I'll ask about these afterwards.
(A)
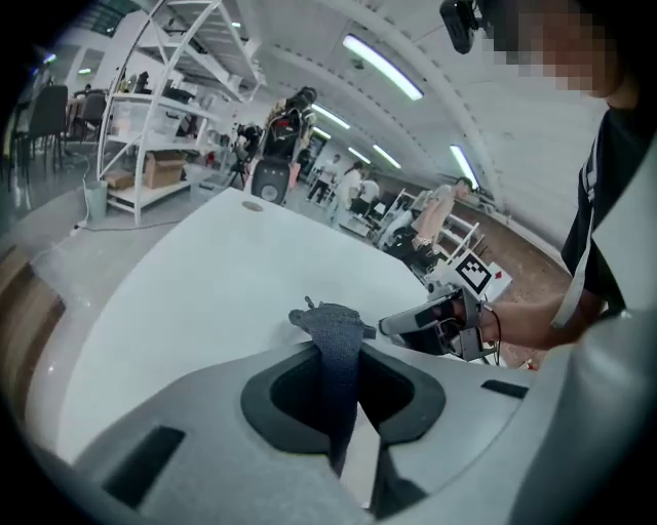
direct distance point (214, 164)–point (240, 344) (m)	4.0
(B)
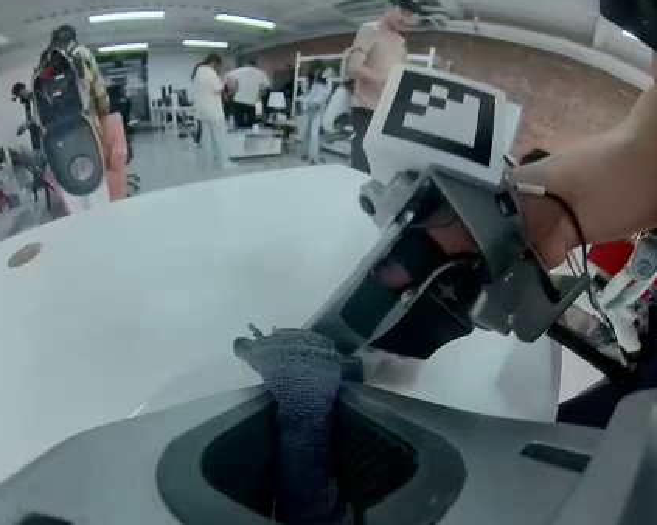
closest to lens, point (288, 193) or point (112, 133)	point (288, 193)
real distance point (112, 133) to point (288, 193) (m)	2.1
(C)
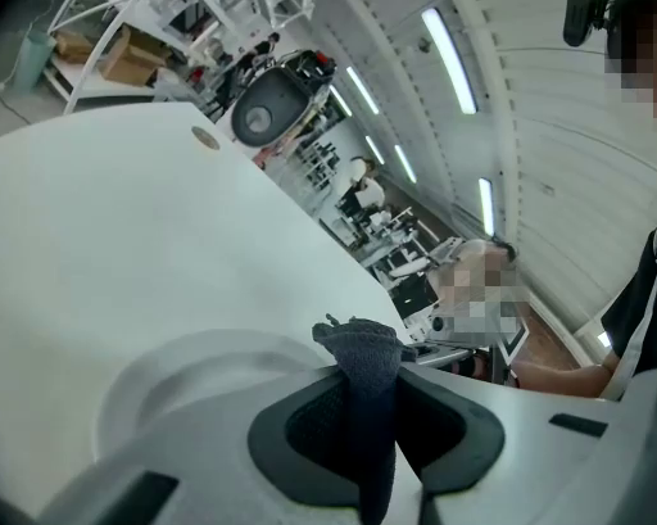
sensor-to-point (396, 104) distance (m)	3.7
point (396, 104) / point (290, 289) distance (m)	5.4
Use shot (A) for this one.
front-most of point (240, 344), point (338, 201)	point (240, 344)
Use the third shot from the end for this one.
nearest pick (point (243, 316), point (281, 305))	point (243, 316)
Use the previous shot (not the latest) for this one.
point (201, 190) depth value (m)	0.4
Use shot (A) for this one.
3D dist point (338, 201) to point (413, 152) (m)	3.0
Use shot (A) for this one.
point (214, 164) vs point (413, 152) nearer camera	point (214, 164)
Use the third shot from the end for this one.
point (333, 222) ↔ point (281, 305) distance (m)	3.8
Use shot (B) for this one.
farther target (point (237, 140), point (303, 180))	point (237, 140)
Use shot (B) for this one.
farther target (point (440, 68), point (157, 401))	point (440, 68)
